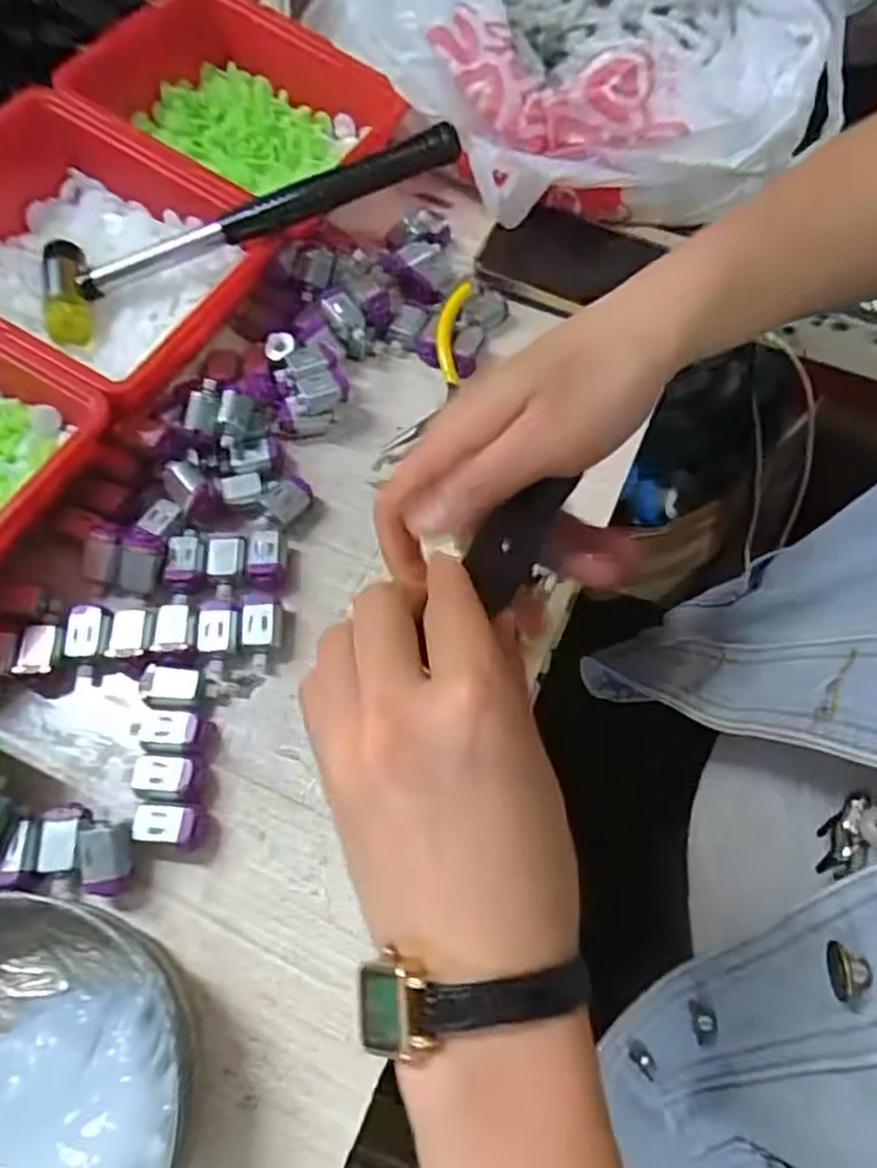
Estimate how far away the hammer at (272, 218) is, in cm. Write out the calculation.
Edges: (44, 325), (451, 123)
Real size across the line of sight ≈ 24.5 cm
Apparent size = sqrt((451 - 44)^2 + (325 - 123)^2) = 454 px
Focal length ≈ 710 px
Depth = focal length * real size / apparent size = 710 * 24.5 / 454 = 38.3 cm
